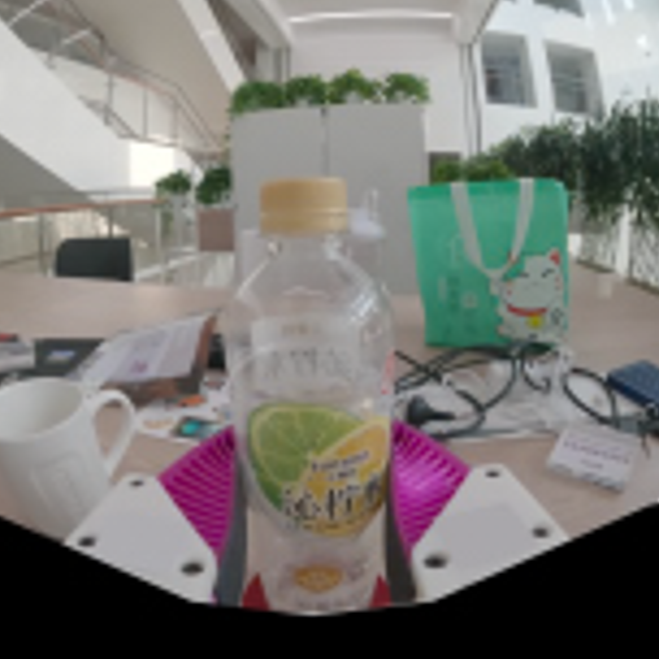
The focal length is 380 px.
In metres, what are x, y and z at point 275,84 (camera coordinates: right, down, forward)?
(-0.447, -2.044, 2.695)

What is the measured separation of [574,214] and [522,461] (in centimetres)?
421.5

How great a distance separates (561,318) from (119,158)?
201.18 inches

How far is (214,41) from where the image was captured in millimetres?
5018

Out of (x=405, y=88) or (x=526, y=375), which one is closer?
(x=526, y=375)

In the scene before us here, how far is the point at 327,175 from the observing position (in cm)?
276.4

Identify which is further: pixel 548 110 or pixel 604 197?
pixel 548 110

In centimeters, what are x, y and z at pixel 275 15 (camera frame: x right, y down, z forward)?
(-103.0, -617.7, 556.5)

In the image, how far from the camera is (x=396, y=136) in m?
2.610

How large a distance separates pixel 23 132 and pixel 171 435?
4.134 m

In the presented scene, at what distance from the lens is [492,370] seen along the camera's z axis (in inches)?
17.50

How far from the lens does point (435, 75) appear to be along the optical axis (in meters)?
6.198

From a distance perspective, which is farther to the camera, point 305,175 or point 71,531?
point 305,175

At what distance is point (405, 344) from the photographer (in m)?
0.586

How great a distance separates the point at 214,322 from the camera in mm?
538

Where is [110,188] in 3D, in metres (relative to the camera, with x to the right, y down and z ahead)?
(-2.686, -1.638, 3.848)

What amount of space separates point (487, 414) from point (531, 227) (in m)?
0.276

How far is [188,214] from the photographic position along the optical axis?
125.51 inches

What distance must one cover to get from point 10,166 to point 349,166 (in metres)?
3.563

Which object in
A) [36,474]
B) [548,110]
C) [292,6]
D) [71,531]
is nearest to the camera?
[36,474]

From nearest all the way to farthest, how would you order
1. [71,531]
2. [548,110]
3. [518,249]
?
[71,531] → [518,249] → [548,110]

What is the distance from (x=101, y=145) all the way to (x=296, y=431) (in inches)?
197.50

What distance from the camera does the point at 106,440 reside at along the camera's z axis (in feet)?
1.089
